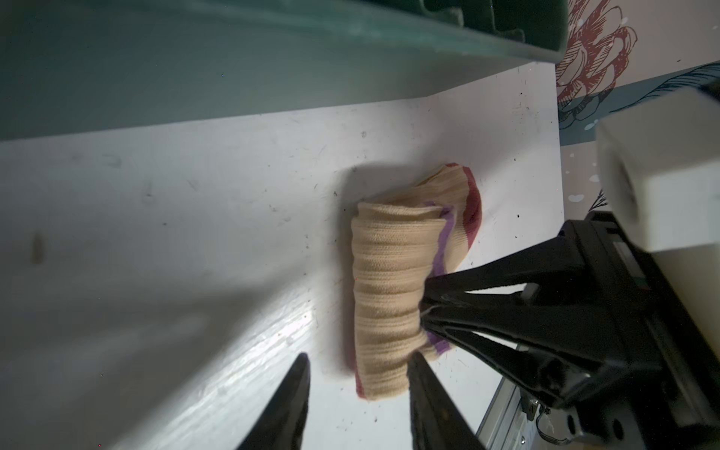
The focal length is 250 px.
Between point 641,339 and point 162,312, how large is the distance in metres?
0.17

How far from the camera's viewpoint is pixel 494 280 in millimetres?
132

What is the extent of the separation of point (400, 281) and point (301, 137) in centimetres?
8.2

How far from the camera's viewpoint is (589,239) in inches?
4.89

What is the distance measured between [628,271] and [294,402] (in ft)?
0.48

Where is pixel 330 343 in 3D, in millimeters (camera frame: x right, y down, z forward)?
(-15, 63, 139)

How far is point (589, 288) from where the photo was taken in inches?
4.55

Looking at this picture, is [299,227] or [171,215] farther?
[299,227]

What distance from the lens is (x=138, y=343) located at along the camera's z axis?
0.281 feet

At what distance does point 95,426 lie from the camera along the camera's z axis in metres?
0.08

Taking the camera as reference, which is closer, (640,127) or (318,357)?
(640,127)

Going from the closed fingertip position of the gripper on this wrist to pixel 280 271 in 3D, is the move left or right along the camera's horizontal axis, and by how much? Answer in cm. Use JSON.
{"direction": "left", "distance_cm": 3.6}

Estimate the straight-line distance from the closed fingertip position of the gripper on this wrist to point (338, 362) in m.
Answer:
0.06

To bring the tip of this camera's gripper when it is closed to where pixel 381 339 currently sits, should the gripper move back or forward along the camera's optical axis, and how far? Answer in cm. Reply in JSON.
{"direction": "forward", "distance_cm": 3.1}

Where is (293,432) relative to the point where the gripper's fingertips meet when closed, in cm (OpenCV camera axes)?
(-1.7, 0.3, -2.5)

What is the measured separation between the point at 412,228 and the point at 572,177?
633 millimetres

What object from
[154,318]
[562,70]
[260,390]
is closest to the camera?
[154,318]

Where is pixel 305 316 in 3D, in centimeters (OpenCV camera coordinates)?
(-2.7, 4.5, 12.8)

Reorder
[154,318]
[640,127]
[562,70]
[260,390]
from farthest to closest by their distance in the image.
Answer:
[562,70] > [260,390] > [154,318] > [640,127]

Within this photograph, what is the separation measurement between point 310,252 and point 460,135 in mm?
177

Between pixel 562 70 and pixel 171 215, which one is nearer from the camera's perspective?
pixel 171 215

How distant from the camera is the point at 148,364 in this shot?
88 millimetres

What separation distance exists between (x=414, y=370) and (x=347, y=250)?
0.07m

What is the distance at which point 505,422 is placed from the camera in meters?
0.32

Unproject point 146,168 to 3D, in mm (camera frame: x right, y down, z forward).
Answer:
(-71, -17, 84)

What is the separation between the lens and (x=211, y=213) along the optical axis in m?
0.10

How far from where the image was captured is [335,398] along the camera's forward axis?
0.14 m
